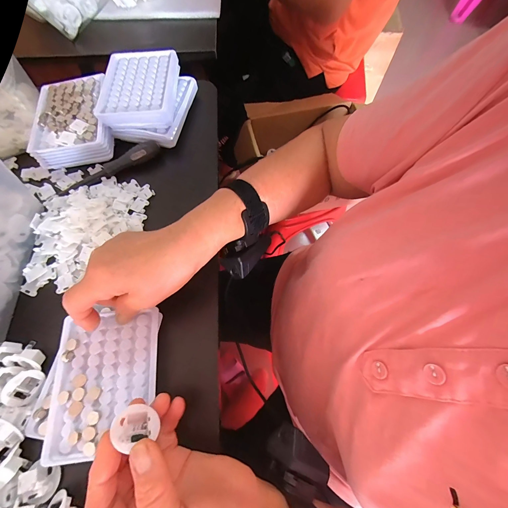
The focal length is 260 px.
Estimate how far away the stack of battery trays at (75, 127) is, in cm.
37.2
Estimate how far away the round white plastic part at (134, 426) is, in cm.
19.1
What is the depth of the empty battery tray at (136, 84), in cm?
37.4
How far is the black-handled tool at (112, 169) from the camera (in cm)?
35.3
